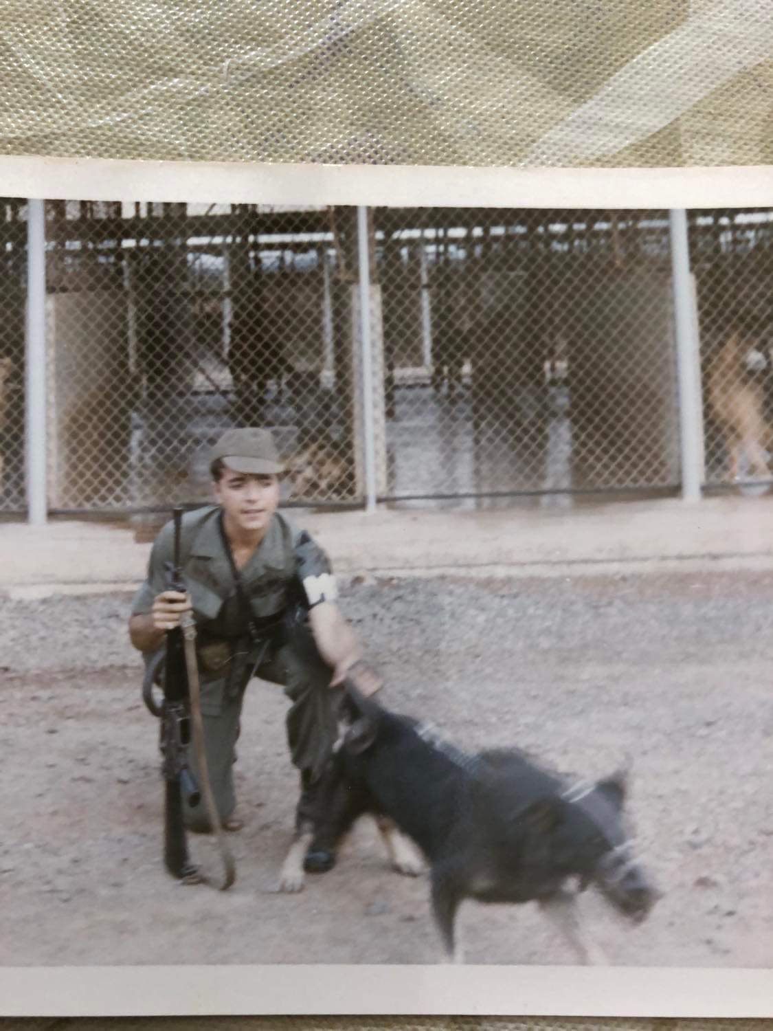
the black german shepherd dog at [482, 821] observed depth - 376 cm
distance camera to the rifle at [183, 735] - 376 cm
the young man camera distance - 374 cm
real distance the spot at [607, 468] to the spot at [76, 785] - 162 cm
